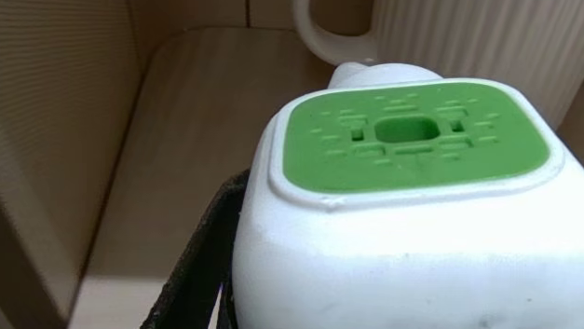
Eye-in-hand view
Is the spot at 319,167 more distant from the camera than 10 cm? no
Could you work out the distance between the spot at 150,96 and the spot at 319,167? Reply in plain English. roughly 23.0 cm
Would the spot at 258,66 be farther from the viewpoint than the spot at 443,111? yes
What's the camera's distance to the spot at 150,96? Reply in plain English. Maybe 29.5 cm.
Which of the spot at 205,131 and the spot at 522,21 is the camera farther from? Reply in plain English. It's the spot at 205,131.
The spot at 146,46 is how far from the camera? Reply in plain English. Somewhere near 32.8 cm.
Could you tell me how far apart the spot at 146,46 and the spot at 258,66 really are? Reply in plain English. Approximately 6.3 cm.
